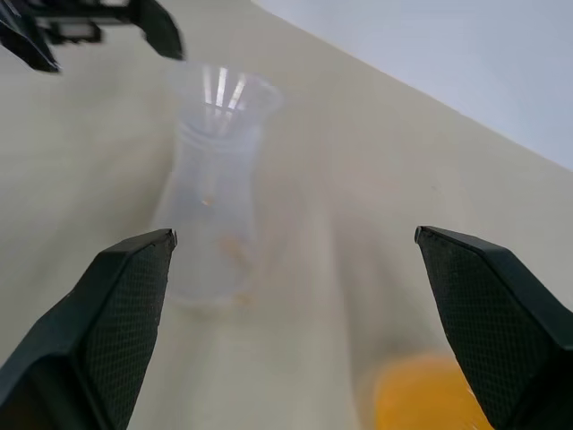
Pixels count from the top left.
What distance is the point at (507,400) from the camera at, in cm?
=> Around 6.4 centimetres.
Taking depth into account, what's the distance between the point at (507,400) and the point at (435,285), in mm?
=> Around 32 millimetres.
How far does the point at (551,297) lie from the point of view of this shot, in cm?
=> Around 6.2 centimetres.
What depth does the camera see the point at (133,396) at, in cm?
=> Around 7.2 centimetres.
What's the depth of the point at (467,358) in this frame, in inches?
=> Around 3.0 inches.
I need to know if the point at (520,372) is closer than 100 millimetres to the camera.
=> Yes.
